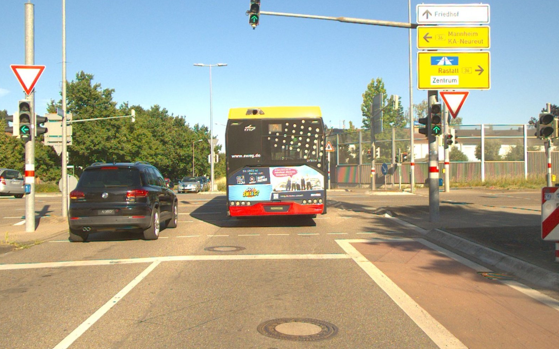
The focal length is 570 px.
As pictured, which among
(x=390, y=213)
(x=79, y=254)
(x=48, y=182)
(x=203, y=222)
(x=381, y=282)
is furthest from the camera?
(x=48, y=182)

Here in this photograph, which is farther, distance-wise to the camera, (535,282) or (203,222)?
(203,222)

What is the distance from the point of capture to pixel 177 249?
35.7 feet

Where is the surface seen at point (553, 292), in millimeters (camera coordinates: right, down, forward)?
(3678, 1506, 7626)

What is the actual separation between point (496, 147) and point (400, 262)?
5420 centimetres

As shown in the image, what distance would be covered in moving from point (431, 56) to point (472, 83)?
1.31 meters

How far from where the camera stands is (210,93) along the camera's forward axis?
134 ft

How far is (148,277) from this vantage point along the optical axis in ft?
27.0

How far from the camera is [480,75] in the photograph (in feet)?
50.7

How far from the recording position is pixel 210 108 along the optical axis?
134ft

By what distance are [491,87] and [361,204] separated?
8077 mm

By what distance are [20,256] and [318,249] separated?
18.3 ft

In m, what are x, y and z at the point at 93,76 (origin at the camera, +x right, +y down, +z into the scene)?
(-22.51, -11.37, 69.65)

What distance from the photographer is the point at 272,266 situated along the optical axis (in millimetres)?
8955

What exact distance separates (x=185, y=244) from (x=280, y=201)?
3170 mm

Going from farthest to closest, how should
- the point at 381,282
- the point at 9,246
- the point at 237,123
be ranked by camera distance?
the point at 237,123
the point at 9,246
the point at 381,282

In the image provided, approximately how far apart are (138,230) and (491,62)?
1030 cm

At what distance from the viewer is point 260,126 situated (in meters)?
13.9

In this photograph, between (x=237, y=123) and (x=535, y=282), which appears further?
(x=237, y=123)

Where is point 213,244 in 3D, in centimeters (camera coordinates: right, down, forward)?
(-132, 135, 1158)

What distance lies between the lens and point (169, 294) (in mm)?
7130

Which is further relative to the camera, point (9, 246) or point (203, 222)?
point (203, 222)

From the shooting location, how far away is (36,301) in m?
6.86
